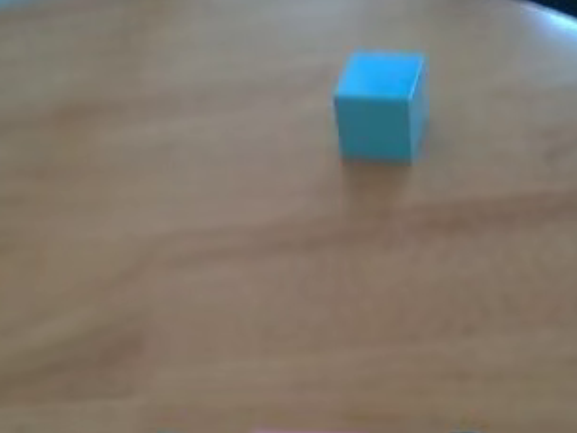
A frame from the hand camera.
How far does point (349, 227) lie from the point of view of this shot?
(A) 2.7 in (B) 11.0 in (C) 5.4 in
Answer: (B)
What's the camera depth reading for point (364, 131)?
(A) 11.7 in (B) 5.5 in
Answer: (A)
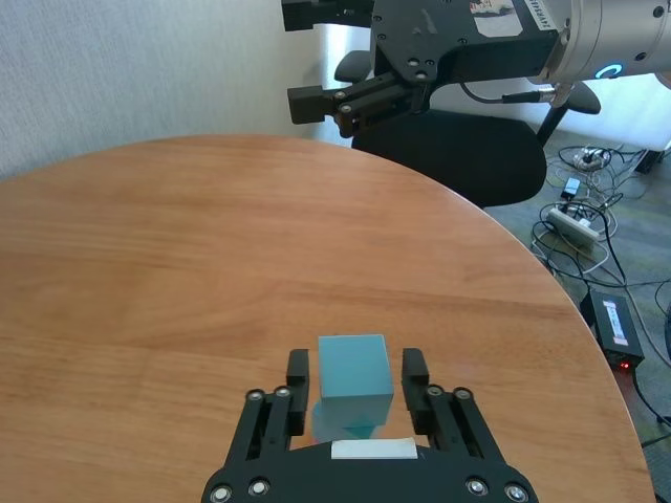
How far does the black office chair at (461, 146) lie from the point of view of this shot?
(A) 46.0 in (B) 84.2 in (C) 25.1 in (D) 154.3 in
Answer: (A)
What's the camera depth reading for the top block at (354, 376)?
(A) 22.5 in (B) 12.1 in (C) 6.5 in (D) 41.8 in
Answer: (C)
